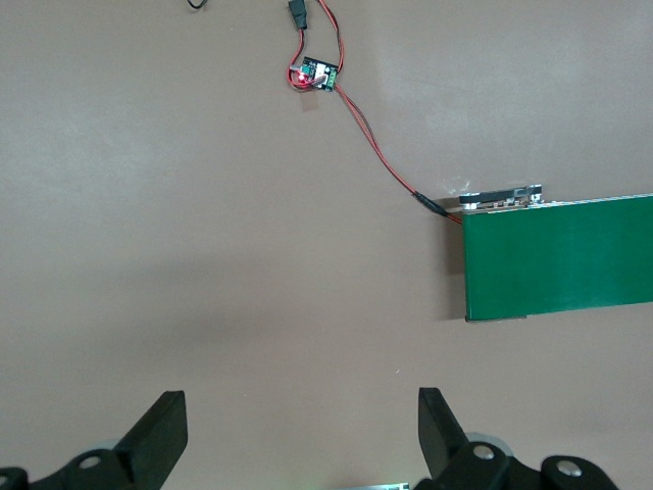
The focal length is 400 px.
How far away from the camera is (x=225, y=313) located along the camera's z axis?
2.025 ft

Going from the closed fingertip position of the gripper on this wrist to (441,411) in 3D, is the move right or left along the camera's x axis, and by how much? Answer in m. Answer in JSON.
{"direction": "right", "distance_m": 0.047}

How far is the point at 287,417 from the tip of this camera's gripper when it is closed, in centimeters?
53.6

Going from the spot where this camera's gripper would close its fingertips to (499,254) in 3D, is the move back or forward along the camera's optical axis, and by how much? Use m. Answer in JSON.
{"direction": "forward", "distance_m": 0.365}

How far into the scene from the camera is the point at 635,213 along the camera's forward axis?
0.517 meters

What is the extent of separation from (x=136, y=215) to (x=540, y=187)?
583 millimetres

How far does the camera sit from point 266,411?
649 mm

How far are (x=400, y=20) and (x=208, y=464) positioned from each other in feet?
2.481

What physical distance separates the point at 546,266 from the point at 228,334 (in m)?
0.475

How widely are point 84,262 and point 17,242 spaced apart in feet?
0.335

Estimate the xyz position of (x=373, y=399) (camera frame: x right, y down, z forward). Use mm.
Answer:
(72, 246, 645)

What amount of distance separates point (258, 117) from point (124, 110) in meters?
0.191

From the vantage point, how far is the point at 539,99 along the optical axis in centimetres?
55.8

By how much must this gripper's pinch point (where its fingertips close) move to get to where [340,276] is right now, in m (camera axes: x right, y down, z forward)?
(0.026, -0.021, 0.442)

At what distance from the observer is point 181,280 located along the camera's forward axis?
607 millimetres

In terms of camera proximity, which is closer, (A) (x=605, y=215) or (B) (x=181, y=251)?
(A) (x=605, y=215)

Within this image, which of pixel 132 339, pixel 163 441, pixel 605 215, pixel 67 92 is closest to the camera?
pixel 163 441

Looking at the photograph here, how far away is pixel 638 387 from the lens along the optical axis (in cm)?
64.2

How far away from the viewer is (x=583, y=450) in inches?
26.16

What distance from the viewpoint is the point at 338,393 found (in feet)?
2.110

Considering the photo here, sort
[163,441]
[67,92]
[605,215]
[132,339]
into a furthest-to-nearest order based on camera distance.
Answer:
[132,339] → [67,92] → [605,215] → [163,441]

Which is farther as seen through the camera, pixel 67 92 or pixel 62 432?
pixel 62 432

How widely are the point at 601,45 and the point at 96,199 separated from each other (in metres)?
0.754

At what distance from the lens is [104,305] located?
614 mm

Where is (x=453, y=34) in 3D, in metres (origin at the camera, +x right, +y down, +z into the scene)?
(0.171, -0.297, 0.542)

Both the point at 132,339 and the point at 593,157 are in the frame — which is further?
the point at 132,339

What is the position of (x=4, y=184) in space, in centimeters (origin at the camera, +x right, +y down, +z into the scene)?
(-48.0, -9.6, 57.8)
